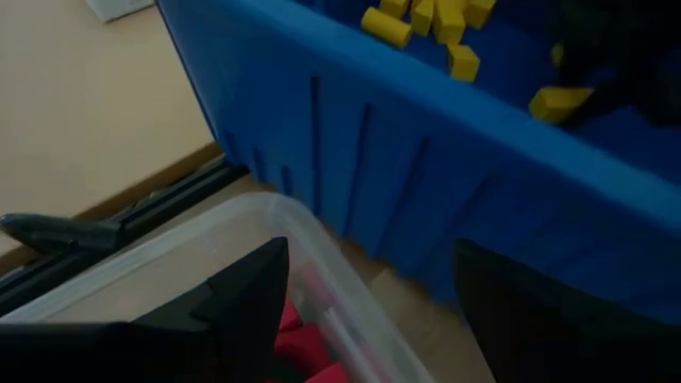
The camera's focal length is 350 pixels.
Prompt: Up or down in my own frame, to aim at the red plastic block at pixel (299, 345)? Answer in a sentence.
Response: The answer is down.

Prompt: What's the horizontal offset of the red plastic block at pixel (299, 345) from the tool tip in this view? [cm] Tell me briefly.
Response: 3.9 centimeters to the left.

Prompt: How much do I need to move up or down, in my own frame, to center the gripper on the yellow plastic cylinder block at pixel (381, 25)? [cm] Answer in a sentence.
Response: Move 10.6 centimeters up.

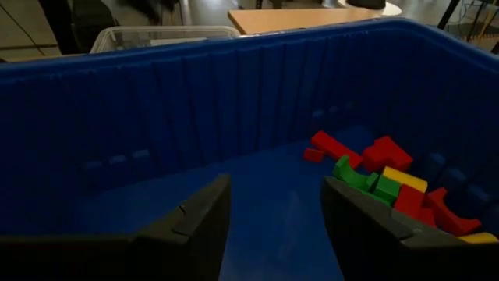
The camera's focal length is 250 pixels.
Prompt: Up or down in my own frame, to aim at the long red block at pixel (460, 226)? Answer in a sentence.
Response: The answer is down.

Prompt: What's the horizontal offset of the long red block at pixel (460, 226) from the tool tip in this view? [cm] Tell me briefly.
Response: 26.1 centimeters to the right.

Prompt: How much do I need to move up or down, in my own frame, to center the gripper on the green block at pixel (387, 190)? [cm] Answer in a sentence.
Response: Move 13.8 centimeters down.

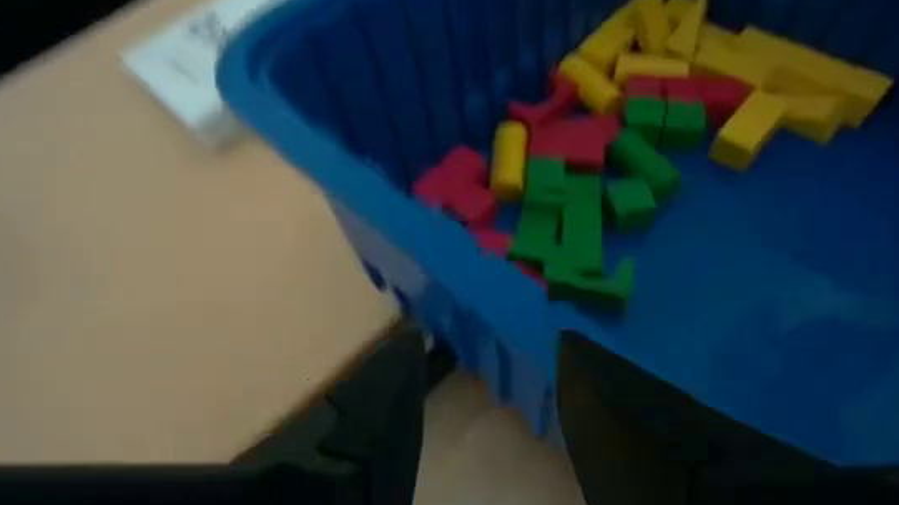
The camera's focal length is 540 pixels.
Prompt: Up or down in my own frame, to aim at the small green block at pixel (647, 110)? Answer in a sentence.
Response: The answer is up.

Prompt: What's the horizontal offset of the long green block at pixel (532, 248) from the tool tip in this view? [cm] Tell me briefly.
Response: 5.4 centimeters to the right.

